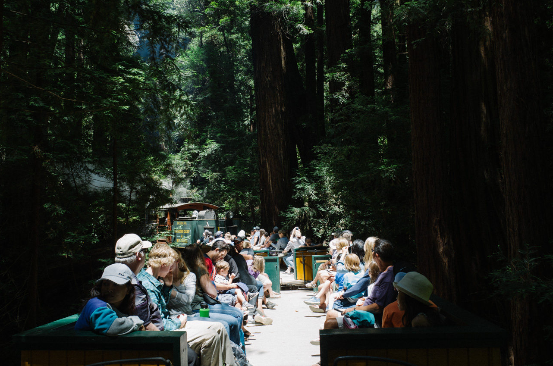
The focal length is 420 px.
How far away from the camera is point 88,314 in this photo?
3241mm

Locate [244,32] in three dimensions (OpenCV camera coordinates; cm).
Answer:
(-267, -1265, 3520)

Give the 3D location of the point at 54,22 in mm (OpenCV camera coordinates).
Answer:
(-3614, -2614, 6746)

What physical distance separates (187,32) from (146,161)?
4814mm

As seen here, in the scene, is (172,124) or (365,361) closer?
(365,361)

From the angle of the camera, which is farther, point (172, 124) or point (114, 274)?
point (172, 124)

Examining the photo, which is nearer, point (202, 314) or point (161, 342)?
point (161, 342)

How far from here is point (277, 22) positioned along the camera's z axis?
57.4ft

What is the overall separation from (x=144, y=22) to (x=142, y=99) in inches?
71.5

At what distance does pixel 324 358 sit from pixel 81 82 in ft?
24.3

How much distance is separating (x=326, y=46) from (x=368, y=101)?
23.3ft

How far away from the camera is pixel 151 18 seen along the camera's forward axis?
837 cm

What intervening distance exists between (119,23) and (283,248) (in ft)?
33.2

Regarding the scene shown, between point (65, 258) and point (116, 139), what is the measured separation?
337 cm

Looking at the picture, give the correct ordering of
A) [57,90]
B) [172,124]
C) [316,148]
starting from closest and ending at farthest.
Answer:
[57,90]
[172,124]
[316,148]

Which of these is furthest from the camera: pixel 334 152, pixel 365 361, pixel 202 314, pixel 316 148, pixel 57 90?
pixel 316 148

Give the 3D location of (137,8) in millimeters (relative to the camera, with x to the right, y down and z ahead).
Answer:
(-2767, -3483, 8318)

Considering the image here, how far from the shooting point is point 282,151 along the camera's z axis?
718 inches

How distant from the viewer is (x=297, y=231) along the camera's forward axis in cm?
1559

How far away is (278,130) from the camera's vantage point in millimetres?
18114

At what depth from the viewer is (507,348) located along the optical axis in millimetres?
6255

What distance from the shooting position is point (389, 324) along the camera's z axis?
12.5 ft

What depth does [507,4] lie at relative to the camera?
4854 mm
